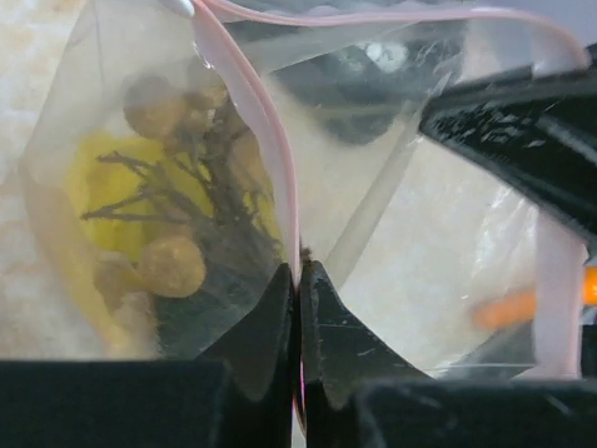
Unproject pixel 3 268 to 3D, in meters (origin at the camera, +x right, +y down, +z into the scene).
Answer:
(-0.203, 0.030, 0.372)

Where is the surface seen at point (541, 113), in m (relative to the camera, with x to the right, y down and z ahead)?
(0.073, -0.033, 0.161)

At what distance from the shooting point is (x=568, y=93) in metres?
0.15

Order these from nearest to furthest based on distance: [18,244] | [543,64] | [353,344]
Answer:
[353,344]
[543,64]
[18,244]

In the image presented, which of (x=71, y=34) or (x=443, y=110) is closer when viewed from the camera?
(x=443, y=110)

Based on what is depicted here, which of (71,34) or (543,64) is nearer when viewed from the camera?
(543,64)

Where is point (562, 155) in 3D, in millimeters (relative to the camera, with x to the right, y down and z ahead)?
(83, -22, 168)

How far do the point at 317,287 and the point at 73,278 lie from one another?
1.054 ft

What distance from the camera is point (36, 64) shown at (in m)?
0.42

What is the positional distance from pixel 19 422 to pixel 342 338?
0.213 feet

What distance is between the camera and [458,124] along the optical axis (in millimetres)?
172

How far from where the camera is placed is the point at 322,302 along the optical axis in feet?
0.37

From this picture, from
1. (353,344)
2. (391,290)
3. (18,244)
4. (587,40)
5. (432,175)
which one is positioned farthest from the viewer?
(587,40)

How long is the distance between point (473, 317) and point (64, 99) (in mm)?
460

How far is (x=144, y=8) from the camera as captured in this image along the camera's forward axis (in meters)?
0.47

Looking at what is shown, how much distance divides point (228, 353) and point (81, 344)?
33.9cm

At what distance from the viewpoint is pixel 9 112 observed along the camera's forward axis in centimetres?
39.7

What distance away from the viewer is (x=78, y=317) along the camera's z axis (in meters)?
0.39

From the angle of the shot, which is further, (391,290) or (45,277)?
(391,290)

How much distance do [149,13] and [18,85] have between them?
0.436ft

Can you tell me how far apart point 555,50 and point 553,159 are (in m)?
0.03

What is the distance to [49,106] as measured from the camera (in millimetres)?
413

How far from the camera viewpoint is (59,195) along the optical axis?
15.80 inches
